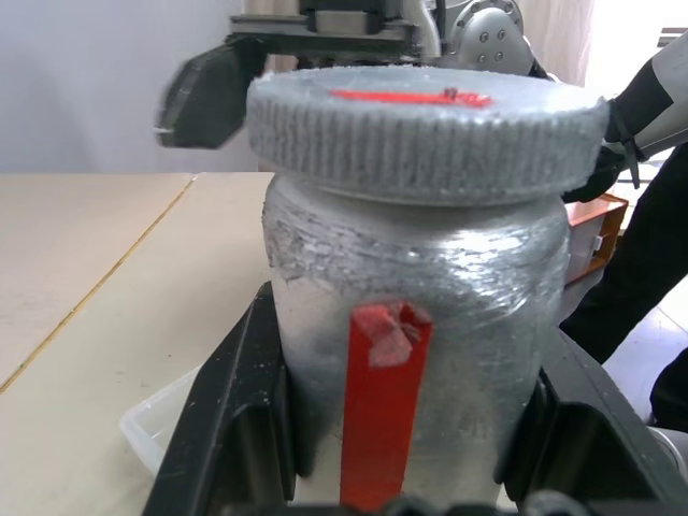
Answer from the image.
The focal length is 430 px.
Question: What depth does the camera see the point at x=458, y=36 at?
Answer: 25.1 cm

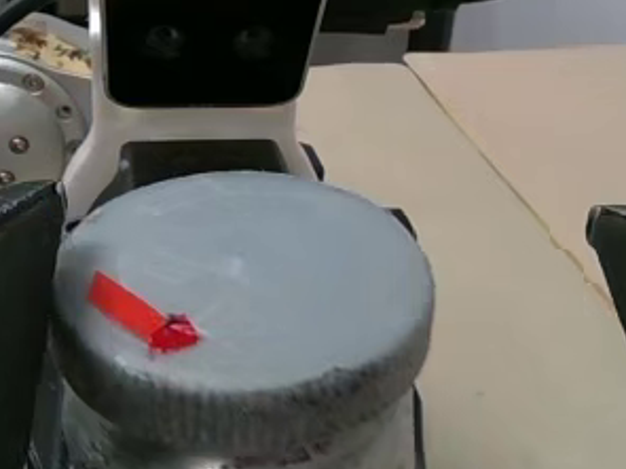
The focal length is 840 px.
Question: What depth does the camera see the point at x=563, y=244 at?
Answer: 50.3 cm

